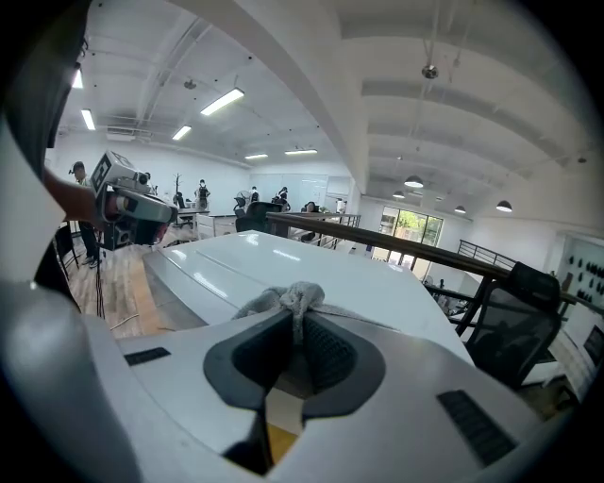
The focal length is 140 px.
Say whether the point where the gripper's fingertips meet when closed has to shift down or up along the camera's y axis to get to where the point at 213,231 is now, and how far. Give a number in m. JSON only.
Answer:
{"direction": "up", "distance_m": 0.155}

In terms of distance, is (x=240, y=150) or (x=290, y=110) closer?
(x=290, y=110)

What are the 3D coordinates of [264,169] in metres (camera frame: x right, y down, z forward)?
(-1.573, -3.074, 5.707)

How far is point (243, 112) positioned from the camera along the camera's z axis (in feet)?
10.277

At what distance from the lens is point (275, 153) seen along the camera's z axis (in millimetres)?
5441

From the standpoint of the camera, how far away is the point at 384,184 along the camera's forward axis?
5809 mm

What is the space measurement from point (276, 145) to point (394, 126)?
428.7 centimetres

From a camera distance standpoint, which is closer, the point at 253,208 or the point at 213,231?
the point at 253,208

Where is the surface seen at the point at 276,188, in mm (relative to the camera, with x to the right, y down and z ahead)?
(-1055, -2197, 5760)

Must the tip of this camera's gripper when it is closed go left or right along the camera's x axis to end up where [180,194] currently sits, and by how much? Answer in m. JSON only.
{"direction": "left", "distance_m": 3.607}

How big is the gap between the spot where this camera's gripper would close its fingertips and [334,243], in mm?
3407

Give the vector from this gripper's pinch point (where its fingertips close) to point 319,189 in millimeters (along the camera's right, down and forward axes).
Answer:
(715, -2043, 5230)

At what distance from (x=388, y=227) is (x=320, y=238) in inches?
225.34

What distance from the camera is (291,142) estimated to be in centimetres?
480.4

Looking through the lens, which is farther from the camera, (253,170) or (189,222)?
(253,170)

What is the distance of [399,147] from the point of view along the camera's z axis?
138.22 inches

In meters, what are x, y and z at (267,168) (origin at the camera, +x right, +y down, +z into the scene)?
(-1.439, -3.088, 5.663)

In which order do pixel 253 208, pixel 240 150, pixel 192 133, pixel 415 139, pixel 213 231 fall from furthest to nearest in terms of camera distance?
pixel 240 150 > pixel 192 133 > pixel 415 139 > pixel 213 231 > pixel 253 208

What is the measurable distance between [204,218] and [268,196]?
466.6 cm

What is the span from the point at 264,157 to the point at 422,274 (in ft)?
32.127

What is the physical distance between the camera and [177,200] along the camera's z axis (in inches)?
135.23

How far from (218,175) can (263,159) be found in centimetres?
204.4

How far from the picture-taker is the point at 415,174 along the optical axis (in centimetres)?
452.2

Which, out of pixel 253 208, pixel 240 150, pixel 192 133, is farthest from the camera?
pixel 240 150

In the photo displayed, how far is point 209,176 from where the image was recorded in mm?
4943

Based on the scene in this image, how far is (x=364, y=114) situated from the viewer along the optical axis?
2.616 metres

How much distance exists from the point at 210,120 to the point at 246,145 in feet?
6.918
